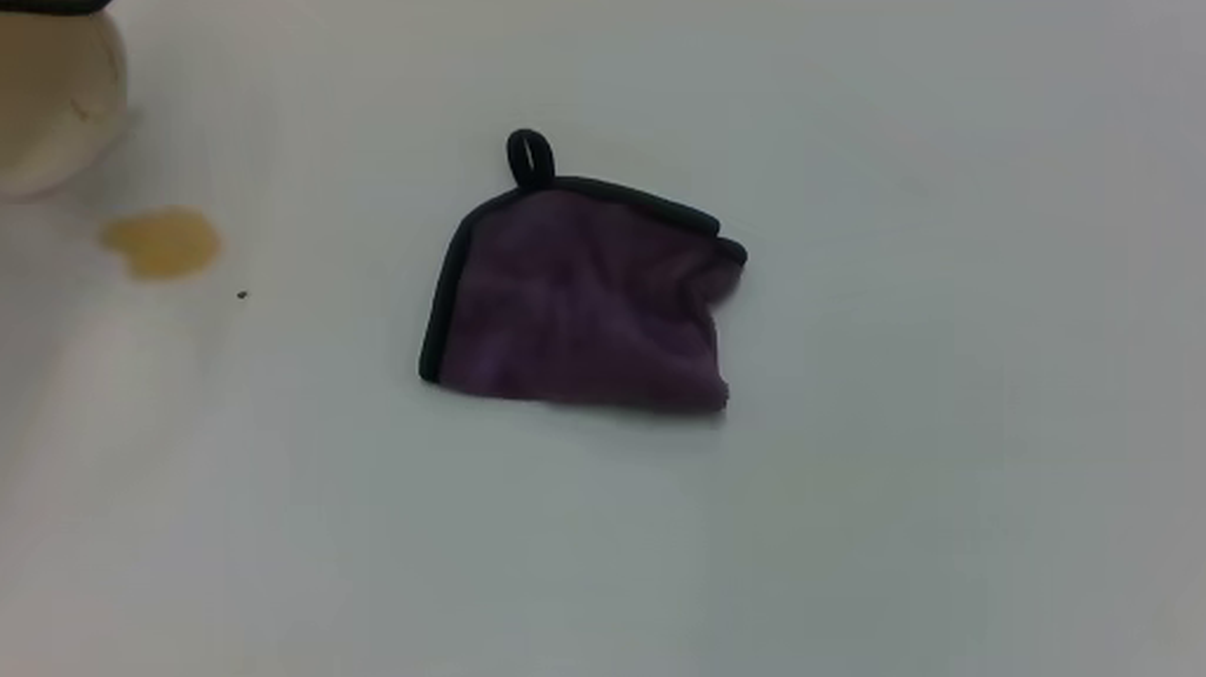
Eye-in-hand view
Query: How far from the camera would you say the stain at pixel (x=170, y=243) is (inches)?
Result: 23.3 inches
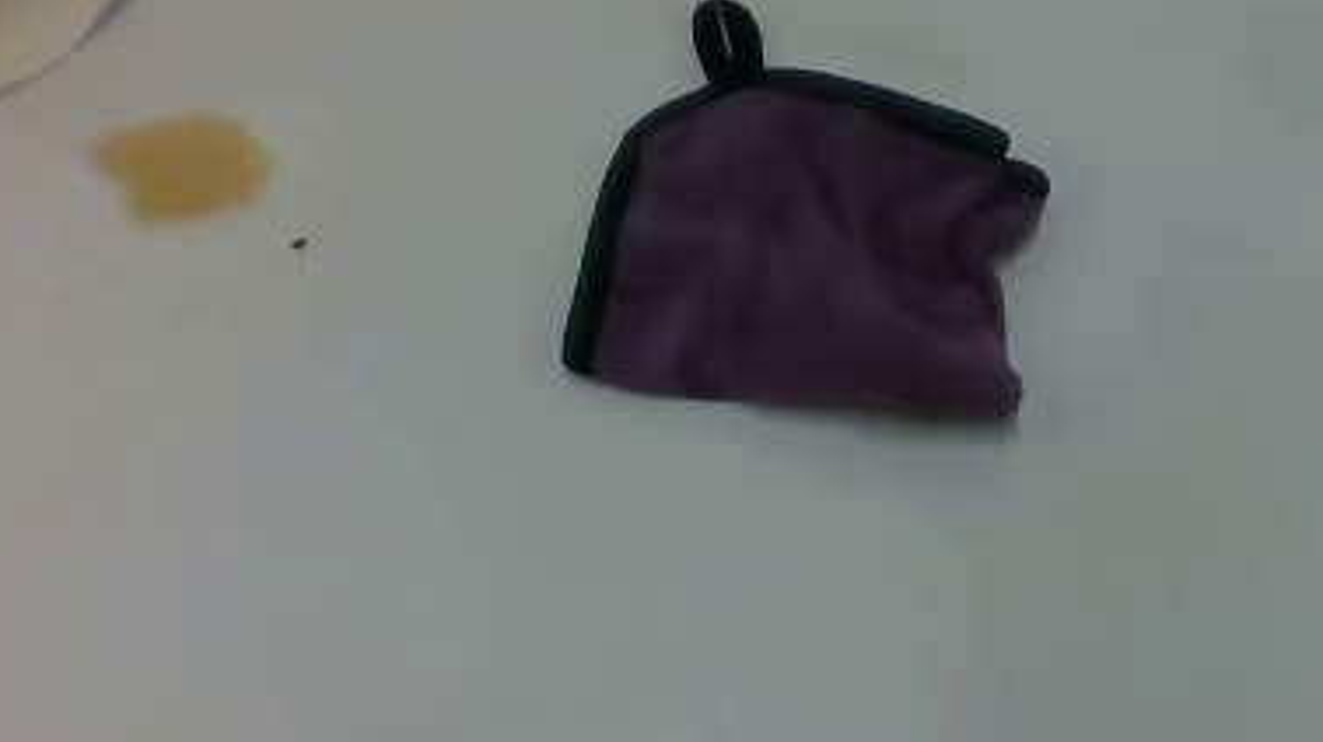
Query: How far from the camera would you say the stain at pixel (x=190, y=166) is (inches)?
Result: 23.3 inches
